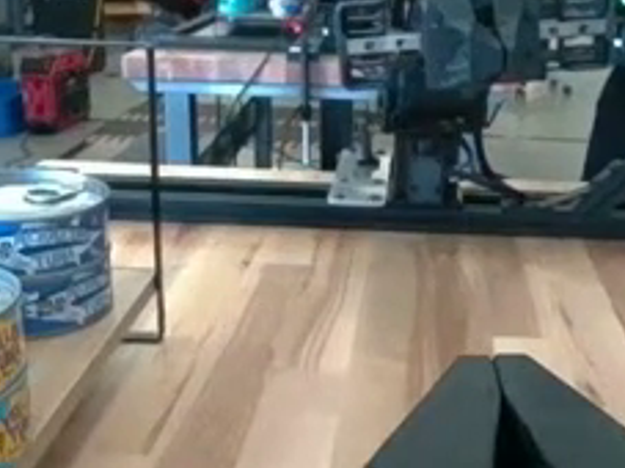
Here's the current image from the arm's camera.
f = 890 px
What's the as-the-crow-flies distance from point 290,202 to point 232,216? In inches, please. Format: JSON
Answer: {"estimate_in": 2.0}
What's the distance to point 516,260 from the camera position? In inches, please. Format: JSON
Answer: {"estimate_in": 27.2}
please estimate depth for point 425,1
In inches, please. Format: JSON
Answer: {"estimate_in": 21.8}
